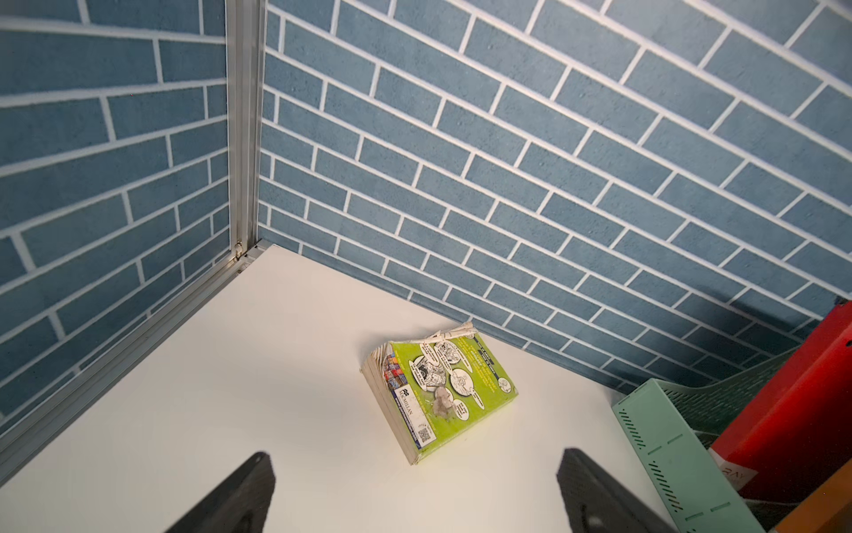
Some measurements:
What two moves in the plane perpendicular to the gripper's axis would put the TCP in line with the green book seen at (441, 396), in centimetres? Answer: 3.1 centimetres to the right, 19.0 centimetres down
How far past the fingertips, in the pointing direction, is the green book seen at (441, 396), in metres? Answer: 0.206 metres
